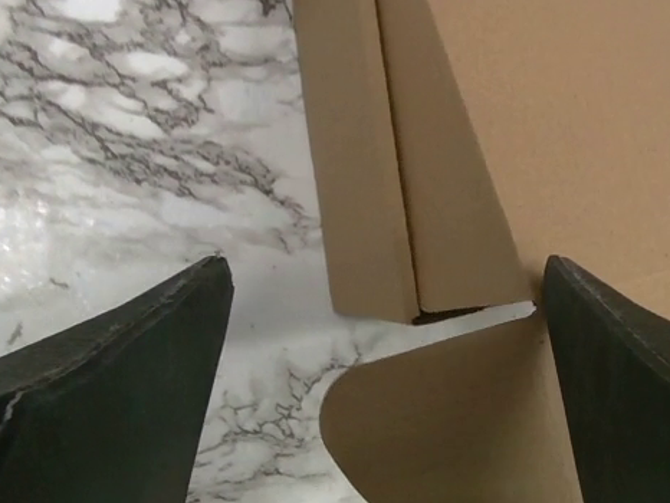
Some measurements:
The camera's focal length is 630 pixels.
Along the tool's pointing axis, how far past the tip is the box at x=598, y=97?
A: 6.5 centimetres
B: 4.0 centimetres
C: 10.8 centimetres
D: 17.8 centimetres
A
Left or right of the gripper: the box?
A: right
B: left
A
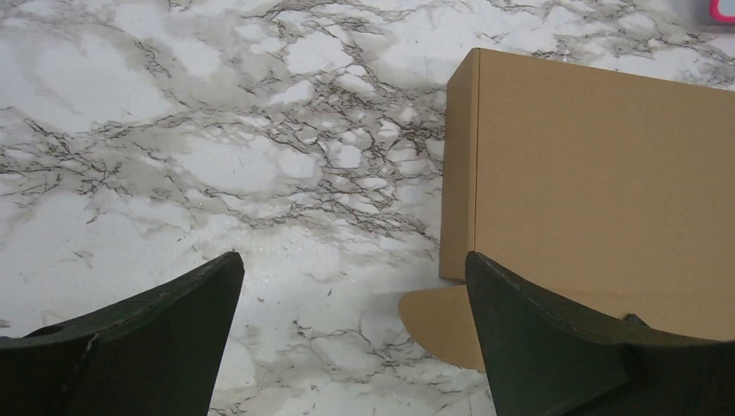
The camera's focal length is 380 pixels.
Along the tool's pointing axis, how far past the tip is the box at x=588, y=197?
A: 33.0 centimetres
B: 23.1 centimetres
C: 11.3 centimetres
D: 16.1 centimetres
C
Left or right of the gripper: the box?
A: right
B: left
A
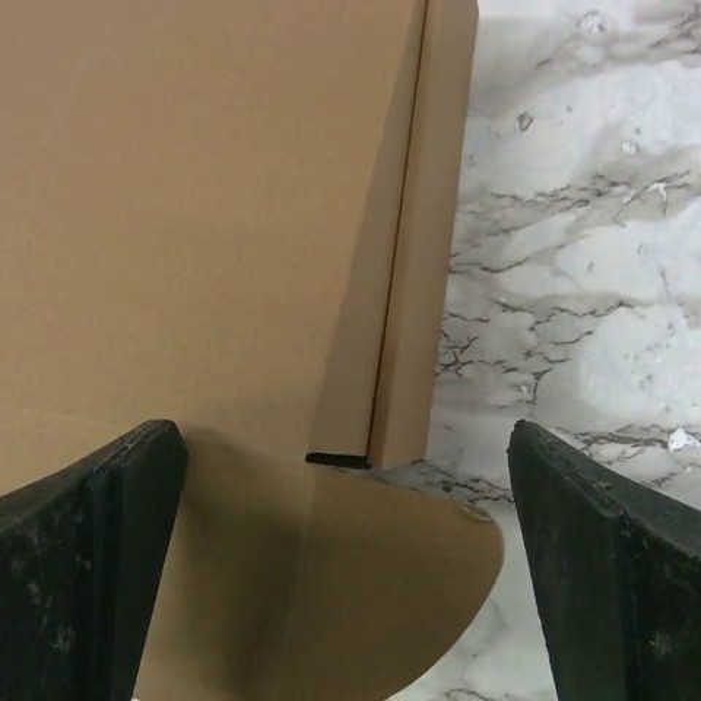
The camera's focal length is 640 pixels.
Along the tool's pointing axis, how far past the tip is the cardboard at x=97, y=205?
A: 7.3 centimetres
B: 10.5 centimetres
A
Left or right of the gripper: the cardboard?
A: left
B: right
A
